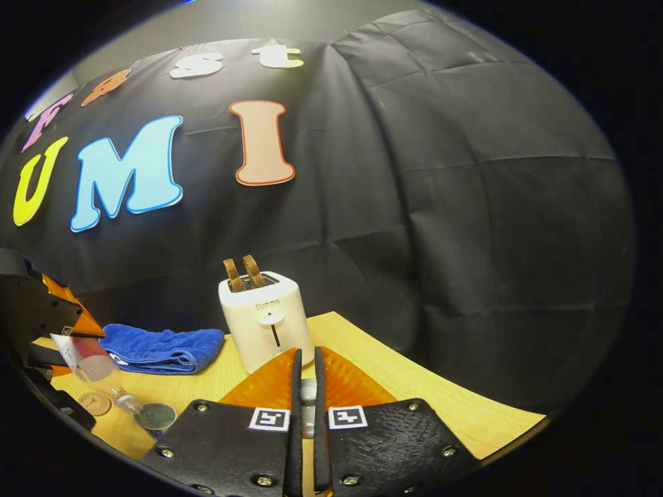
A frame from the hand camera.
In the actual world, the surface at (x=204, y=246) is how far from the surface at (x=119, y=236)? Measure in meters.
roughly 0.223 meters
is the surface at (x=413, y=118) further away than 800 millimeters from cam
No.
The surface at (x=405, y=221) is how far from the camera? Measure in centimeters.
That's 51.9 centimeters.
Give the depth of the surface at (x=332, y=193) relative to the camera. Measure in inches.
I'd estimate 23.0 inches.
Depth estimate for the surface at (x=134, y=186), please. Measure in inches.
It's roughly 13.3 inches from the lens.
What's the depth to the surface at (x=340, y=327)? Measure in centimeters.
47.3 centimeters from the camera.
